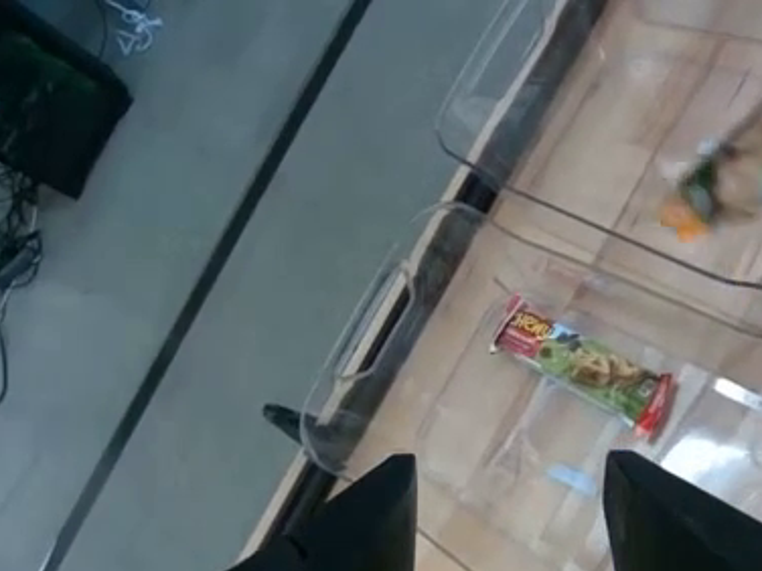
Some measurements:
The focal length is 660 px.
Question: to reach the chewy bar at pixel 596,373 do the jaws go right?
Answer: Yes

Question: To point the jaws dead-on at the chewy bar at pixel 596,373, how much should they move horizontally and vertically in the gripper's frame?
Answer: 75 millimeters to the right, 82 millimeters down

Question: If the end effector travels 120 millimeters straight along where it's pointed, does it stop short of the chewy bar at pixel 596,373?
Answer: Yes

